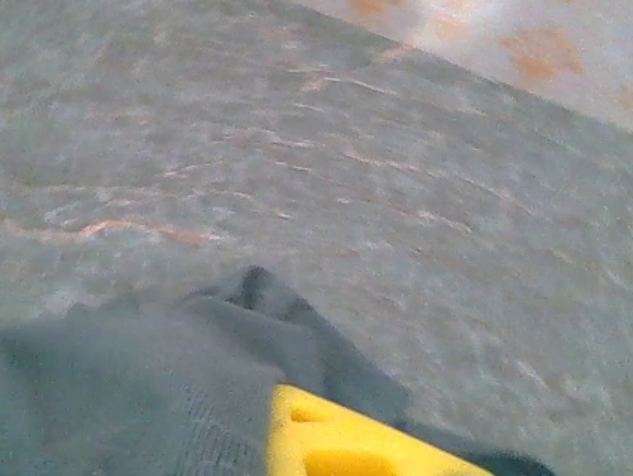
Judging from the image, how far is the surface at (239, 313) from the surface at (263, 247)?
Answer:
Approx. 65 millimetres
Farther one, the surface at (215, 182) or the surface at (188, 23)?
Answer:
The surface at (188, 23)
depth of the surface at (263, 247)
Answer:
Approx. 378 millimetres
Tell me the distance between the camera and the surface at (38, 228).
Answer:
Approx. 370 millimetres
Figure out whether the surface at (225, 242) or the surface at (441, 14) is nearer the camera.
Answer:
The surface at (225, 242)
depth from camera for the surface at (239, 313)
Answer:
Approx. 324 millimetres
